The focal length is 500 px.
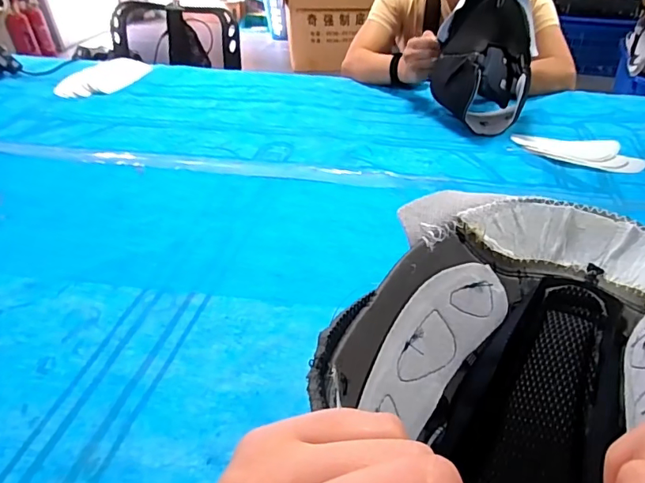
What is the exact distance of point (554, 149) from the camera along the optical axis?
0.811m

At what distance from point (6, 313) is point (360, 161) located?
51.6 centimetres

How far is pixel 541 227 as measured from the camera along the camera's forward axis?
11.70 inches

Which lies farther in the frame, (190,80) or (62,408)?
(190,80)

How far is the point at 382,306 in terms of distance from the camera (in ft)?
0.744

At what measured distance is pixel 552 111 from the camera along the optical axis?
3.194 feet

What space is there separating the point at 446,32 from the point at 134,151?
1.953 ft

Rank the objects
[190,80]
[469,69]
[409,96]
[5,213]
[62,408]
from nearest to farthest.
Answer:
[62,408]
[5,213]
[469,69]
[409,96]
[190,80]

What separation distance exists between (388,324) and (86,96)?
108.4 cm

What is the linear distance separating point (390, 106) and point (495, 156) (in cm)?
27.9

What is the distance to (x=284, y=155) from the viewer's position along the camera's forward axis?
854 mm

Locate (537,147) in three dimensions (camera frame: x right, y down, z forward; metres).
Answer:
(0.373, -0.162, 0.831)

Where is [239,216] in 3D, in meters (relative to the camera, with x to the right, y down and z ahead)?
(-0.109, -0.032, 0.697)

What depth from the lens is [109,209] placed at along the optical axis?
74.0 cm

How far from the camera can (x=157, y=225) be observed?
2.269 ft

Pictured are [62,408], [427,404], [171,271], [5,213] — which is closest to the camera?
[427,404]

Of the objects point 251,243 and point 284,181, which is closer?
point 251,243

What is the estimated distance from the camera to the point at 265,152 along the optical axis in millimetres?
864

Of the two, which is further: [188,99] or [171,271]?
[188,99]

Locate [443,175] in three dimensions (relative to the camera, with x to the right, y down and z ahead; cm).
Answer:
(19.6, -10.4, 78.4)

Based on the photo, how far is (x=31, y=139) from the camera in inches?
38.13

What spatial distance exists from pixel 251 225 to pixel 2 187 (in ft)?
1.395

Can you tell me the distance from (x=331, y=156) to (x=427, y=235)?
59.6 cm
